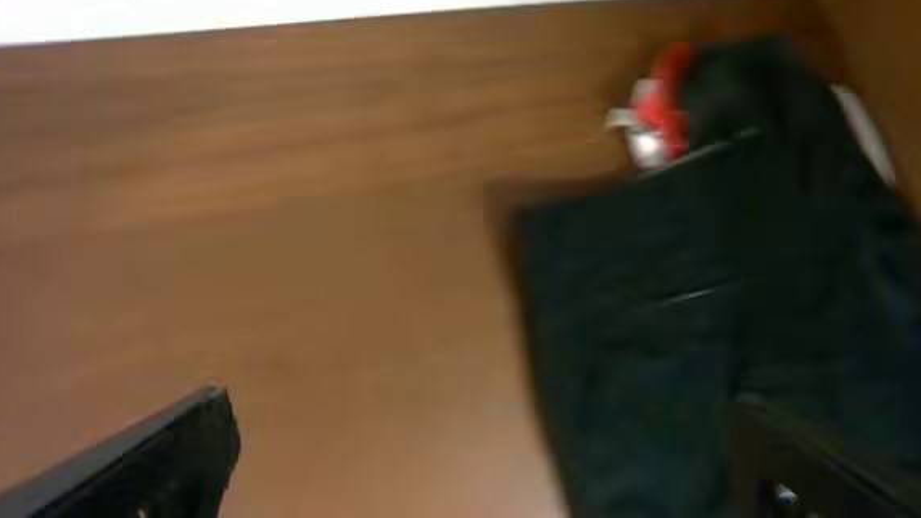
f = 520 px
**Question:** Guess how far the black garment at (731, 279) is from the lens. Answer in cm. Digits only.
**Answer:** 40.4

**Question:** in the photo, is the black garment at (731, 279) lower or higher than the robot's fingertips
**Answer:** higher

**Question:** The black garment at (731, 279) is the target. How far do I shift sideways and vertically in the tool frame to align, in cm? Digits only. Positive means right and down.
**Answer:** [19.5, 13.4]

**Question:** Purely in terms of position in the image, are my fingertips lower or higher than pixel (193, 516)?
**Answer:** higher

